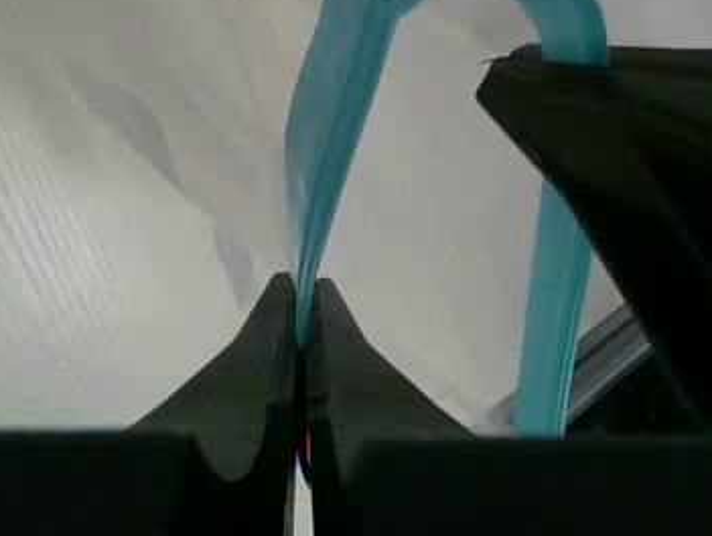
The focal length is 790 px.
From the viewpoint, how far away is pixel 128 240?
289mm

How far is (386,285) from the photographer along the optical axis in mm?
375

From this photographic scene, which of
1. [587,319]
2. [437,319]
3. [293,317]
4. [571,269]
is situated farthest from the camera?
[587,319]

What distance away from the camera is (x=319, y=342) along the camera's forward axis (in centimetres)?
10.6

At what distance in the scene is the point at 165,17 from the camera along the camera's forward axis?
0.270 metres

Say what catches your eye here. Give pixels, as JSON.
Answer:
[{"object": "teal zipper strip", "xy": [345, 80]}]

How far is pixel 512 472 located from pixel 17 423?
28.7 cm

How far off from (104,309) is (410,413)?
0.757 ft

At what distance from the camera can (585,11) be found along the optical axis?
145 millimetres

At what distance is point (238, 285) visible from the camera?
32.5cm

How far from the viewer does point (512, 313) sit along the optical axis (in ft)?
1.436

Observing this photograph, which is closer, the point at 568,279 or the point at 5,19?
the point at 568,279

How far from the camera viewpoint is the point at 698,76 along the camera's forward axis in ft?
0.431

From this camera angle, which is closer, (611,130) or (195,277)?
(611,130)

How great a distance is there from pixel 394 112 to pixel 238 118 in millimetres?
78

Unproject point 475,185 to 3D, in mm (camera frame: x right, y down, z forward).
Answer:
(58, -41, 390)

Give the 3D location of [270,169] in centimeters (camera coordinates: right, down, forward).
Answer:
(-3.5, -4.0, 31.6)

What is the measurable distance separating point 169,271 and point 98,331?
3.5cm
